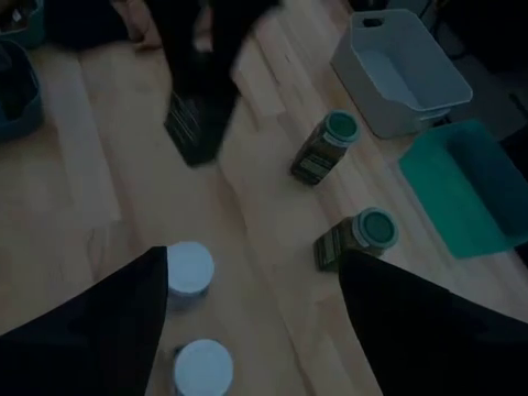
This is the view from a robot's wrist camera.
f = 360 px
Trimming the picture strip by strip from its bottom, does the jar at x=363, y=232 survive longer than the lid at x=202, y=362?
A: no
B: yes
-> B
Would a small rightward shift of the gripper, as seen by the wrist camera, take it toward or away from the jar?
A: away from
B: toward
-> B
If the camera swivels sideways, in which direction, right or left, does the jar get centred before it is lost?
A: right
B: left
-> A
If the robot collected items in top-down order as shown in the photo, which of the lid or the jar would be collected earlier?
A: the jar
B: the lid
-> A
